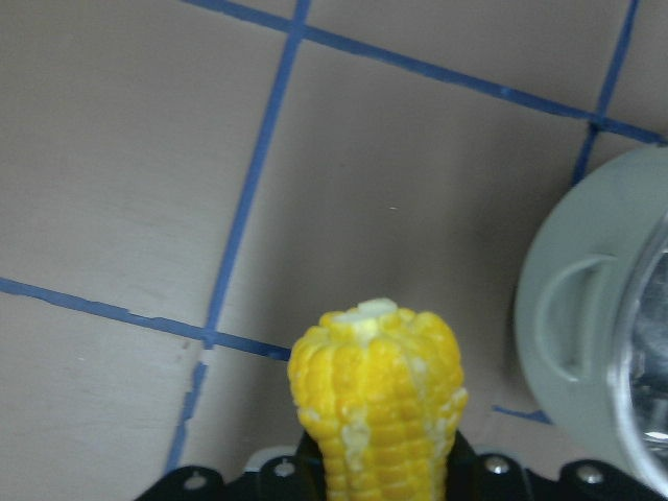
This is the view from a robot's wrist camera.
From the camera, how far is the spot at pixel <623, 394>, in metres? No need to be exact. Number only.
0.26
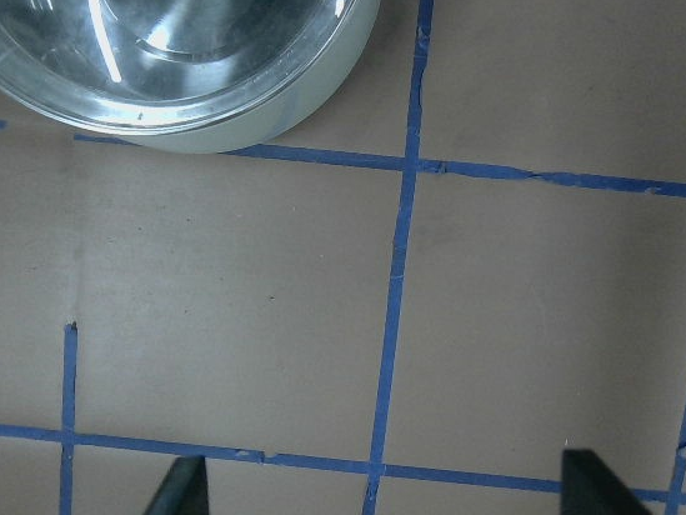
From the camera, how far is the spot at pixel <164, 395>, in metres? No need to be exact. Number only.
0.45
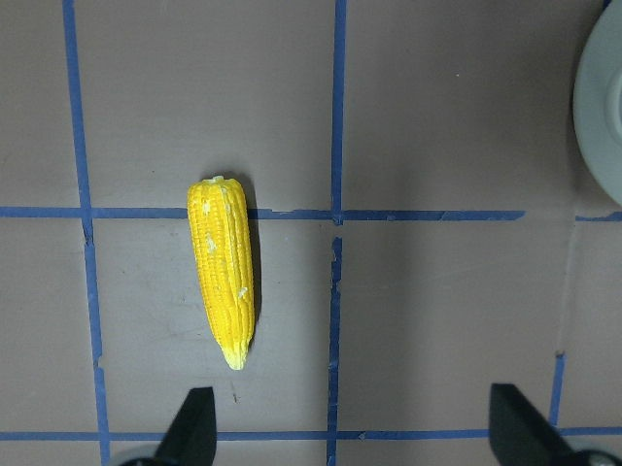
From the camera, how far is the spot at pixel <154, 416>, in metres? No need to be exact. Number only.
0.47
